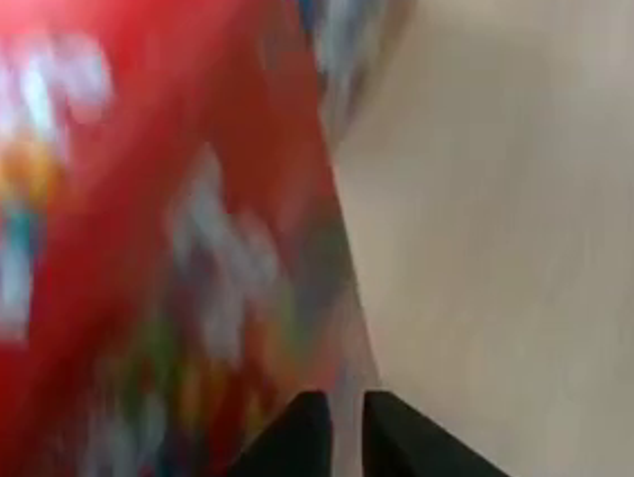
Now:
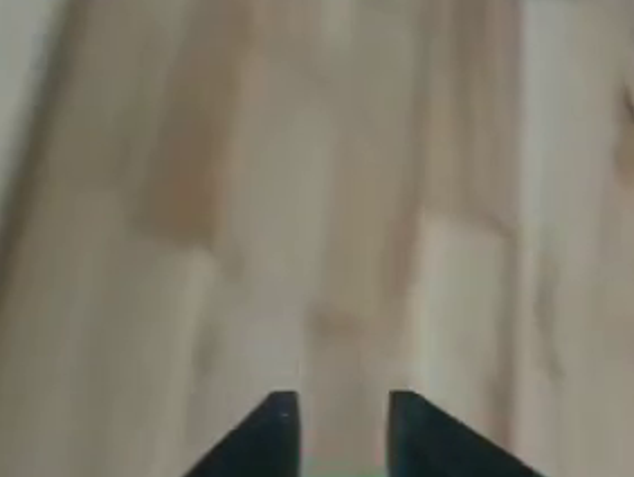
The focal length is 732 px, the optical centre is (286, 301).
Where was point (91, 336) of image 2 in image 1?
out of view
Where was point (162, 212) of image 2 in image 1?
out of view
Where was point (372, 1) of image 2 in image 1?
out of view
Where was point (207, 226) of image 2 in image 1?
out of view
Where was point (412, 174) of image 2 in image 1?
out of view
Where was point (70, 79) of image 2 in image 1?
out of view
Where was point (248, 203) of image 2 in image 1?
out of view
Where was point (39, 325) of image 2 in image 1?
out of view
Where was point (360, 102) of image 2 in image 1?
out of view
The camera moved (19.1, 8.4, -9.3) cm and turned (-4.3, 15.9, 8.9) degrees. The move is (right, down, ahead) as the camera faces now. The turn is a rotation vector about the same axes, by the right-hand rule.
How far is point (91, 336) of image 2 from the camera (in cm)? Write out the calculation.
Match in image 1: out of view, so can't triangulate
Depth ≈ 29.1 cm
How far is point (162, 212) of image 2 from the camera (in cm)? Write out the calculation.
Match in image 1: out of view, so can't triangulate
Depth ≈ 31.2 cm
